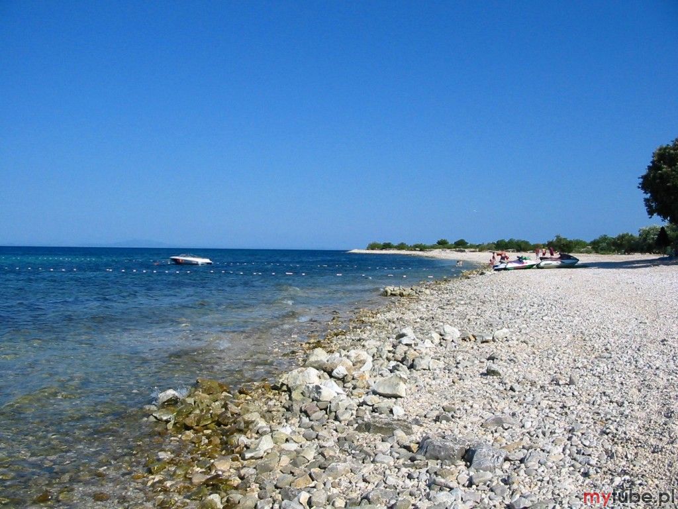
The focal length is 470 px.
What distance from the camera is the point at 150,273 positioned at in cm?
4731

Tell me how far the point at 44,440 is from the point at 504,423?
6712 millimetres

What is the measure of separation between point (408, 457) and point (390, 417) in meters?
1.37

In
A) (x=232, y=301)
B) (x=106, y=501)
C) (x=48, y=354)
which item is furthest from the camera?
(x=232, y=301)

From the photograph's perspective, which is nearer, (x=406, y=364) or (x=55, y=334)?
(x=406, y=364)

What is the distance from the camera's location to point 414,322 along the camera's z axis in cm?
1580

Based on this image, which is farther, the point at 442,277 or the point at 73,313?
the point at 442,277

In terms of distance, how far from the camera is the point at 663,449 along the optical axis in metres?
4.97

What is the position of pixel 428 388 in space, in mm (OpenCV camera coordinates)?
(1554, 2323, 8102)

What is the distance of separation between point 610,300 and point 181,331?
14840 millimetres

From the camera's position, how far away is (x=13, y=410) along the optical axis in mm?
8281

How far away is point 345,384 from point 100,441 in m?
4.16

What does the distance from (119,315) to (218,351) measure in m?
8.46

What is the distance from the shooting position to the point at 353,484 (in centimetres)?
522

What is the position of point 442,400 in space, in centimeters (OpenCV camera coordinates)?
(166, 233, 747)

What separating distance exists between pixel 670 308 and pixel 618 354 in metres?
6.60

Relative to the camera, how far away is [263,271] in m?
52.5

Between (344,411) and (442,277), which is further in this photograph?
(442,277)

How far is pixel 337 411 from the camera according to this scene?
23.9ft

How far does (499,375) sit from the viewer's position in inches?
327

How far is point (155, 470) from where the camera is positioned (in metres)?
6.00

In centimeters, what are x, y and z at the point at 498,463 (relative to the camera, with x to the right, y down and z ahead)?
(177, 231, 516)

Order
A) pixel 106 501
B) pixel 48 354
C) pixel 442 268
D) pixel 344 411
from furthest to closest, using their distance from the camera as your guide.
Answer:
pixel 442 268, pixel 48 354, pixel 344 411, pixel 106 501
